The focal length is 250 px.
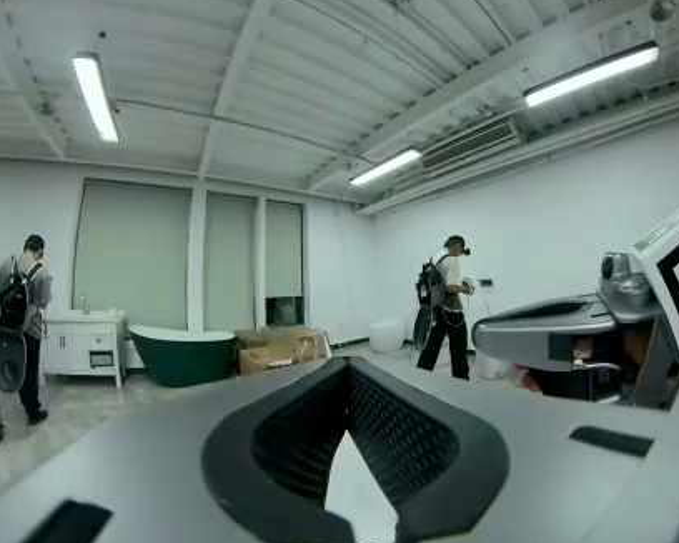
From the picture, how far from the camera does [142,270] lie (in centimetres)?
286.3

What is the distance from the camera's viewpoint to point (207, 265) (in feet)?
11.051

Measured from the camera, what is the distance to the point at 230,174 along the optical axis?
3251 millimetres

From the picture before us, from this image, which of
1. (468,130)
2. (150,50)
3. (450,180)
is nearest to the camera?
(150,50)

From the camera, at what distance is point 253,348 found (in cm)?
274.2

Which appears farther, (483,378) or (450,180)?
(450,180)

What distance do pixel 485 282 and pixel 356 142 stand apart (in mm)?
2537

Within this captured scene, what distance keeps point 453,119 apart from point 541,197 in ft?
4.897

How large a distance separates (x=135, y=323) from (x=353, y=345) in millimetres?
3405

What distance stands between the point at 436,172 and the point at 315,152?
1.679 m

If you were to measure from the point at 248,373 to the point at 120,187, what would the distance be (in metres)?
2.934

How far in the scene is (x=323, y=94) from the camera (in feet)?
6.317

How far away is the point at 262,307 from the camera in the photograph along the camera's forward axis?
3.748 m

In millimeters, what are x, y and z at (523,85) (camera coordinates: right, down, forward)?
(1752, -1680, 1628)

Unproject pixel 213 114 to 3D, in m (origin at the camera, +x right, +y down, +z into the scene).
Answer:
(-1.172, -1.405, 1.876)

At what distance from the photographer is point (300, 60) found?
4.953 feet

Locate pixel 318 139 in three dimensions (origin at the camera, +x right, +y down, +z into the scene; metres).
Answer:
(-0.257, -1.579, 2.728)

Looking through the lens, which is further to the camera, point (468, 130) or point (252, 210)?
point (252, 210)

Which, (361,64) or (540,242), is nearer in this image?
(361,64)

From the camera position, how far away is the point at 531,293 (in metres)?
2.673

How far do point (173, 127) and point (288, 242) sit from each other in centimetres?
242.4

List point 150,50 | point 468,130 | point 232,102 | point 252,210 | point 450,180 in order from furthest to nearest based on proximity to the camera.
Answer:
1. point 252,210
2. point 450,180
3. point 468,130
4. point 232,102
5. point 150,50

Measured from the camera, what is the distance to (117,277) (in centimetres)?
266.9
